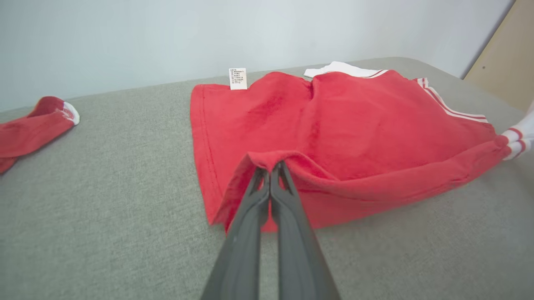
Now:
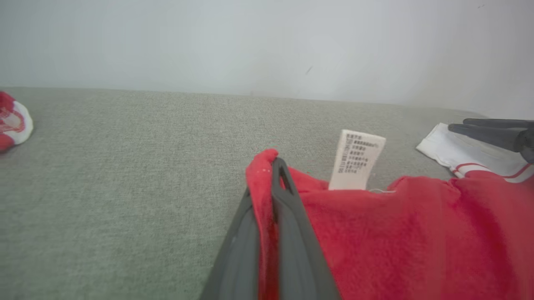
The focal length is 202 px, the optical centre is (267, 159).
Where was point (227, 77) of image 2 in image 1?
[193, 68]
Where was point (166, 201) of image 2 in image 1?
[171, 131]
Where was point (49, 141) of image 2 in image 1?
[93, 120]
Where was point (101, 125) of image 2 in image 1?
[119, 108]
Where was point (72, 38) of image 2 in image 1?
[67, 62]
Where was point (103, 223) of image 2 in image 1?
[143, 144]
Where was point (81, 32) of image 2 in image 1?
[73, 56]
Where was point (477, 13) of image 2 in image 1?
out of view
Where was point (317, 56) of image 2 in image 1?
[259, 36]
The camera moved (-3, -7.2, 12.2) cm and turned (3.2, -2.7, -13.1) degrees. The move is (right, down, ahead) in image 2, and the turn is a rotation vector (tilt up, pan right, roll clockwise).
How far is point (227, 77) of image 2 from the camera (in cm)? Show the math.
Same point in image 1: (193, 68)
Lens distortion: small
Corrected for the turn = (193, 68) rotated by (-3.2, 2.7, 13.1) degrees = (226, 70)
Parallax in y = 70 - 77 = -7 px, too small to triangulate
Estimated depth ≈ 40.2 cm
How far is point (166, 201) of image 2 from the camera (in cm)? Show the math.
Same point in image 1: (171, 131)
Lens distortion: small
Corrected for the turn = (171, 131) rotated by (-3.2, 2.7, 13.1) degrees = (190, 123)
Parallax in y = 123 - 201 = -78 px
Pixels from centre = 123 - 159 = -36 px
Depth = (focal length * move down - pixels from centre * move ahead) / parallax = (202 * (-7.2) - (-36) * 12.2) / (-78) = (-1454.4 - (-439.2)) / (-78) = -1015.2 / (-78) = 13.0 cm
